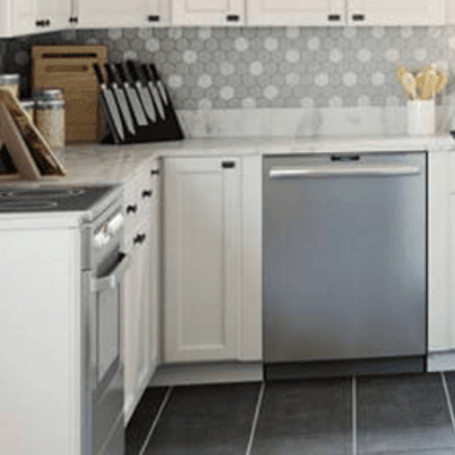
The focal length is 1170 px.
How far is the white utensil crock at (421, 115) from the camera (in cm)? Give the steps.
Opposite edges: (421, 99), (421, 136)
Actual size ≈ 17.2 cm
Size in pixels = 136 - 99 = 37 px
Depth = focal length · actual size / size in pixels = 1170 · 17.2 / 37 = 543.9 cm
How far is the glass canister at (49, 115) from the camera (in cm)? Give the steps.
Opposite edges: (53, 88), (53, 148)
Actual size ≈ 24.9 cm
Size in pixels = 148 - 88 = 60 px
Depth = focal length · actual size / size in pixels = 1170 · 24.9 / 60 = 485.6 cm
